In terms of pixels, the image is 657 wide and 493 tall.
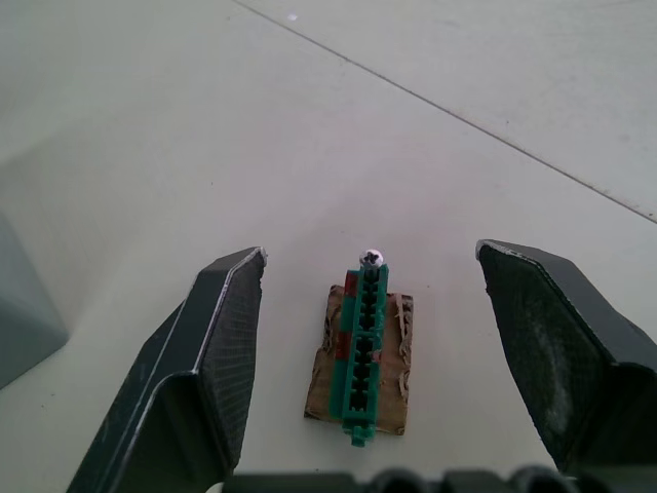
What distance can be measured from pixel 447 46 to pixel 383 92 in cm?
5.1

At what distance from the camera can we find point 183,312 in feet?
0.228

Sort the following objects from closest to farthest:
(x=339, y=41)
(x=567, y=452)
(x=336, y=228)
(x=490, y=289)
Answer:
(x=567, y=452) → (x=490, y=289) → (x=336, y=228) → (x=339, y=41)

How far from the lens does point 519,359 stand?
0.080 m

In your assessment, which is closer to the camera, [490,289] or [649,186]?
[490,289]

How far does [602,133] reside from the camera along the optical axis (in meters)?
0.171

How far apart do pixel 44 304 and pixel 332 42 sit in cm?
18.5

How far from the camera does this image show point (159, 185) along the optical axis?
6.83 inches

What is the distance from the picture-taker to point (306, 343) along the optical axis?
12.7cm

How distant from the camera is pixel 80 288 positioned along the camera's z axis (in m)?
0.151

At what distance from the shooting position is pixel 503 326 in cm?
9.0

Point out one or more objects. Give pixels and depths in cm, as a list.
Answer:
- single screw (373,258): 12.1 cm
- brown card (395,384): 11.4 cm

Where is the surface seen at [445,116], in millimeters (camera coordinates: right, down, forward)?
(53, -56, 182)

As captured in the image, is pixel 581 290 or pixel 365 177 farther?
pixel 365 177

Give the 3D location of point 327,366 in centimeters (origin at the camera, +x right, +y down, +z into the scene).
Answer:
(0.0, 3.7, 11.9)

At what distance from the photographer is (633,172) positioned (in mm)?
157

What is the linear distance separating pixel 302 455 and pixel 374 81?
167 millimetres
